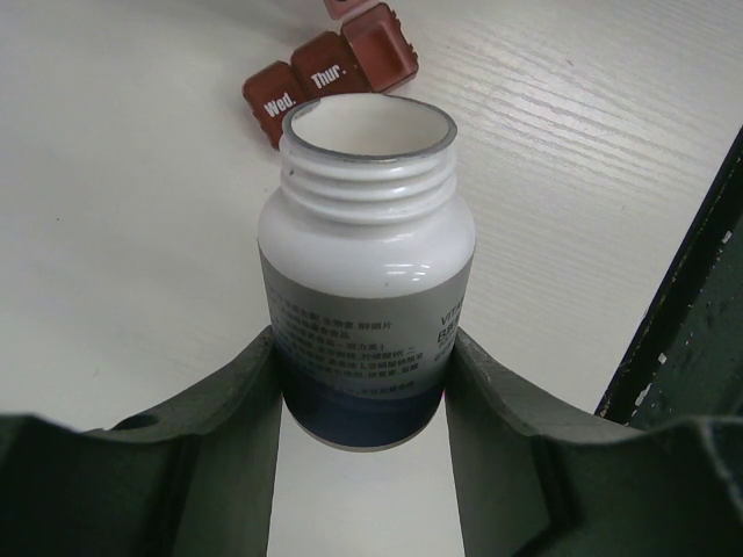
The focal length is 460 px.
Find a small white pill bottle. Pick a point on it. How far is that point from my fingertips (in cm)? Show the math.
Where the fingertips would meet: pixel (369, 336), depth ≈ 14.9 cm
Small white pill bottle: pixel (367, 225), depth ≈ 8.9 cm
Ahead = object depth - fingertip depth = 8.9 - 14.9 = -6.0 cm
Right of the fingertips ≈ 0.0 cm
Down from the fingertips ≈ -2.9 cm
Total distance = sqrt(ahead^2 + right^2 + down^2) = sqrt((-6.0)^2 + 0.0^2 + (-2.9)^2) = 6.7 cm
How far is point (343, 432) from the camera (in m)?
0.122
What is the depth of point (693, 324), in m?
0.261
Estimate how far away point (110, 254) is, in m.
0.269
